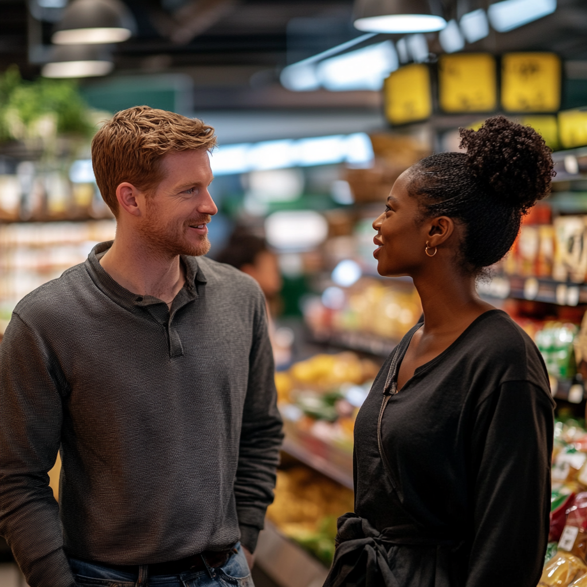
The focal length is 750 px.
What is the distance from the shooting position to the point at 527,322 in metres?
3.38

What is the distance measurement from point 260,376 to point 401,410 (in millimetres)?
703

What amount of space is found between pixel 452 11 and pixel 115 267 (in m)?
4.95

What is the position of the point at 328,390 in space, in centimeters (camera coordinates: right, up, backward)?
(23, -63, -492)

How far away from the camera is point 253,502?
2162mm

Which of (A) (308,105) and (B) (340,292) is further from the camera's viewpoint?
(A) (308,105)

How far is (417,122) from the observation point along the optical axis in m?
4.82

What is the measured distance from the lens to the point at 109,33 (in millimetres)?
5742

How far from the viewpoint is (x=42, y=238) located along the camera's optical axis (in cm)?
751

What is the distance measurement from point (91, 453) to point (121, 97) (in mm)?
8941

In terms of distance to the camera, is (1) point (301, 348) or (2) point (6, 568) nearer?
(2) point (6, 568)

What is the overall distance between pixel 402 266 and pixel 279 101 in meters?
11.8

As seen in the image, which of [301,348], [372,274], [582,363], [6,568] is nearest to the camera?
[582,363]

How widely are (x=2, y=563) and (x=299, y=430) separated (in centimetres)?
191

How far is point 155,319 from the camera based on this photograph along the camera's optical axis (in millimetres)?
1898

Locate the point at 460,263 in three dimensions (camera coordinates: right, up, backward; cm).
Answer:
(36, 6, -162)

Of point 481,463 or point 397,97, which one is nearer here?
point 481,463

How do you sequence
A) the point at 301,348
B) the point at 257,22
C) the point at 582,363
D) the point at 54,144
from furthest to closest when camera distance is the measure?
the point at 257,22 → the point at 301,348 → the point at 54,144 → the point at 582,363

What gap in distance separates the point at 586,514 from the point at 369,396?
0.86 metres

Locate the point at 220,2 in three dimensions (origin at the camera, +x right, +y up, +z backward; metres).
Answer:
(-0.67, 2.70, -6.98)

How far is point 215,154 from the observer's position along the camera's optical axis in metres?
12.9

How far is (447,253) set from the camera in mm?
1610

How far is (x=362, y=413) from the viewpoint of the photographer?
1.70 m
